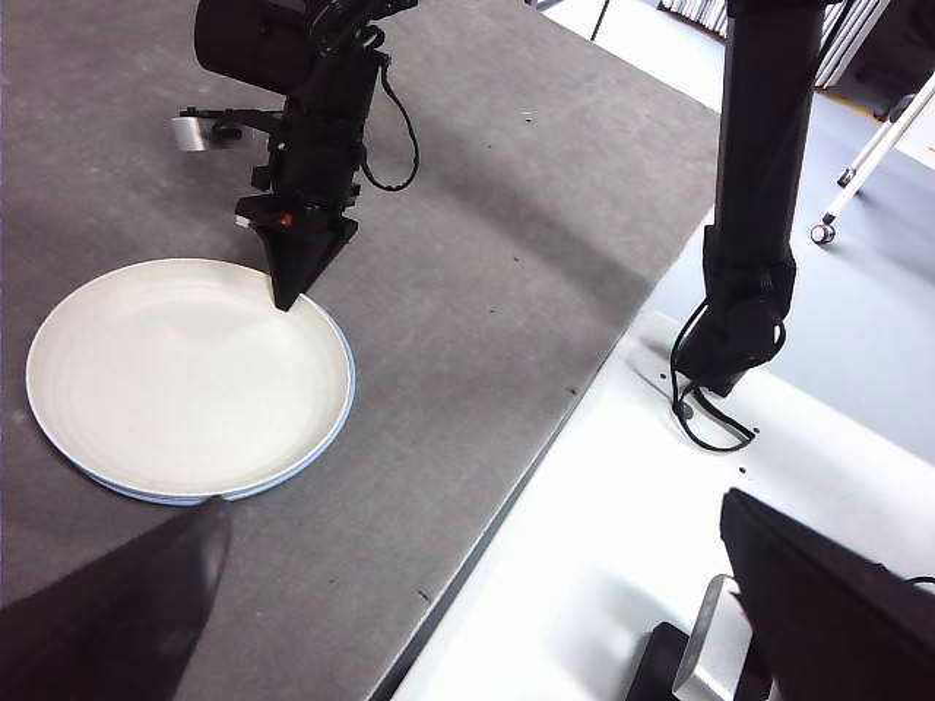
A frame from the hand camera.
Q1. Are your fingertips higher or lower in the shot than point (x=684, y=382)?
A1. lower

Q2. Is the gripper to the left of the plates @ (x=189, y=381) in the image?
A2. no

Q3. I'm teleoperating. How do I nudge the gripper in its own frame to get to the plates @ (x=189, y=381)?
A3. left by 21.1 cm, down by 11.9 cm, forward by 34.1 cm

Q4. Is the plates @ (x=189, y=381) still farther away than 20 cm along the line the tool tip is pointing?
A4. yes

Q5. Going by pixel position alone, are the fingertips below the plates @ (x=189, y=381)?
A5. yes

